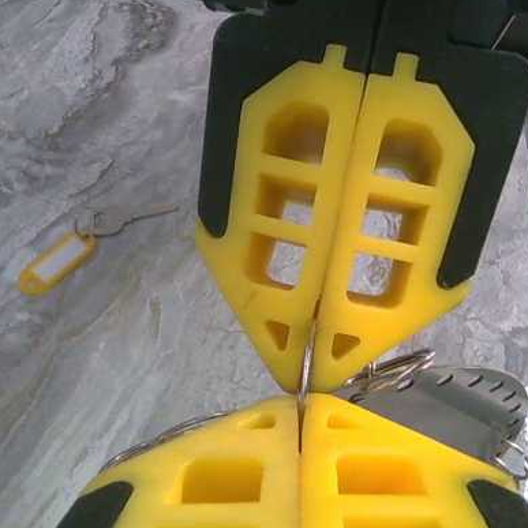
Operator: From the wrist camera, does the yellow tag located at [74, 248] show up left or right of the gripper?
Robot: left
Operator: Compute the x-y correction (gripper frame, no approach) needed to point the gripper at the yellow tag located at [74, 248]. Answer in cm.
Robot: 12.8 to the left, then 7.3 down
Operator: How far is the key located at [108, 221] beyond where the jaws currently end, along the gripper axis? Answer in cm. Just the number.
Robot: 22.1
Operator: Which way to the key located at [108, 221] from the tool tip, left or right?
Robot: left
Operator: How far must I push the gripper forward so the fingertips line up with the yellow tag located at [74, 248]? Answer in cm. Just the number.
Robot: 20.3
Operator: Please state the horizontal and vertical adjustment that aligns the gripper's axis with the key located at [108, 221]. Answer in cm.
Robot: 11.3 to the left, then 6.5 down
